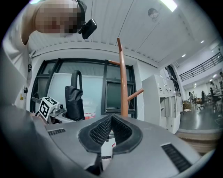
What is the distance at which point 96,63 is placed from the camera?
5.376 ft

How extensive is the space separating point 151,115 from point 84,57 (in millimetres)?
2408

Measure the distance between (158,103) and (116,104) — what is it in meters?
1.027

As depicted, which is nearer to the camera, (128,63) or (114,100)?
(114,100)

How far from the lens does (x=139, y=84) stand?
1.387 metres

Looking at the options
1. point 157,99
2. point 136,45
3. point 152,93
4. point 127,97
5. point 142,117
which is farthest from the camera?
point 136,45

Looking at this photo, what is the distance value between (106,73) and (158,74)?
6.946ft

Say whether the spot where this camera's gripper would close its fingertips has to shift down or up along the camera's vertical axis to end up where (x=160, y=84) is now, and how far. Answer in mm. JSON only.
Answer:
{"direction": "up", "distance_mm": 136}

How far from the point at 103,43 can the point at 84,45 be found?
561 millimetres

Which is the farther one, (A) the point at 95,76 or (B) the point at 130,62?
(B) the point at 130,62

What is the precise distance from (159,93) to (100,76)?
1492 millimetres

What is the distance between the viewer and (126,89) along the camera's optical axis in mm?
252

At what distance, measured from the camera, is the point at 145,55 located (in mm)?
1619

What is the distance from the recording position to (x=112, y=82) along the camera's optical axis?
143.5 centimetres

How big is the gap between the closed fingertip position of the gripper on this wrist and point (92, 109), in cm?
63.0

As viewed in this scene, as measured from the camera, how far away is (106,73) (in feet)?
4.803

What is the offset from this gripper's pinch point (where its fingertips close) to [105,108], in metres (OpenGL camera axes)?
(-0.156, -0.457, -1.122)

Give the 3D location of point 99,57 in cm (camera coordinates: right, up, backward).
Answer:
(-38.8, 98.2, -150.1)

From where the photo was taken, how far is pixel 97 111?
124.8cm

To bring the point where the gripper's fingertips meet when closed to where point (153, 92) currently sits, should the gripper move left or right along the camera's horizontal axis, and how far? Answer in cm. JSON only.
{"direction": "right", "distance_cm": 86.6}

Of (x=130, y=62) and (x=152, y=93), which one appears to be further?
(x=130, y=62)

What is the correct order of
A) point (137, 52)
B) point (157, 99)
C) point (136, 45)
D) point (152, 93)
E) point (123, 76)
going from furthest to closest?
point (137, 52) → point (136, 45) → point (152, 93) → point (157, 99) → point (123, 76)

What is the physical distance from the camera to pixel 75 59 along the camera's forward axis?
1.454 meters

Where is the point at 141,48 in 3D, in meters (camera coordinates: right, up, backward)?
(0.963, 1.313, -1.359)

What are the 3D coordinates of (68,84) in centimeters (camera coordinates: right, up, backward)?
(-124.3, 9.0, -124.7)

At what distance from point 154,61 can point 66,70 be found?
339.8 cm

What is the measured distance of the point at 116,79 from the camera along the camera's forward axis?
1.483m
